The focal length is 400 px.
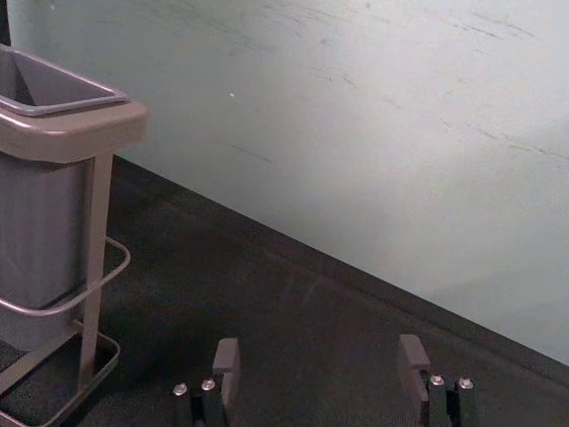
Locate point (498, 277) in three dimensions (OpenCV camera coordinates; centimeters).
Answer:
(36.8, 11.1, 67.8)

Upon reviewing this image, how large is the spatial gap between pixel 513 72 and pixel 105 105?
1.935ft

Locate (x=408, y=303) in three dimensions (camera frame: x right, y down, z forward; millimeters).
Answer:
(124, 89, 397)

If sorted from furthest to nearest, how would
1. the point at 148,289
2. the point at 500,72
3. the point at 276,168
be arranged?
the point at 276,168 → the point at 500,72 → the point at 148,289

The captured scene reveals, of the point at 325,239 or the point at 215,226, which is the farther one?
the point at 325,239

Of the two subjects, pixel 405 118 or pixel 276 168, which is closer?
pixel 405 118

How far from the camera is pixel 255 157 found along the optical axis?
0.738m

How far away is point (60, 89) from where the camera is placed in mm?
172

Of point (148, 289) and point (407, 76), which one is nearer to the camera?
point (148, 289)

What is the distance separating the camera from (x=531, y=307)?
2.229 ft

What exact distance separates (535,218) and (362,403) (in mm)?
494

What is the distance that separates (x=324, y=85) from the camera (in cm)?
64.9

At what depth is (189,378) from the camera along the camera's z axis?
0.262 meters

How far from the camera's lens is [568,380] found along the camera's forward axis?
369 mm

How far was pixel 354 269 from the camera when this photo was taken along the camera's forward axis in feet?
1.376

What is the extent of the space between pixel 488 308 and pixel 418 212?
21.8cm

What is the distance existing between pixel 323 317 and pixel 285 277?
5.2 centimetres

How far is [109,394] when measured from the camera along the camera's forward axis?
23.8 centimetres

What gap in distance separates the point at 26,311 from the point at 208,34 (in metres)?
0.623

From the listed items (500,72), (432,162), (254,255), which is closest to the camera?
(254,255)

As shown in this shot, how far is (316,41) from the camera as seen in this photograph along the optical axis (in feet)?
2.060

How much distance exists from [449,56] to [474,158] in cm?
16.2

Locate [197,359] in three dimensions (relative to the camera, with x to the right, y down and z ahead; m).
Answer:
(-0.059, 0.100, 0.275)
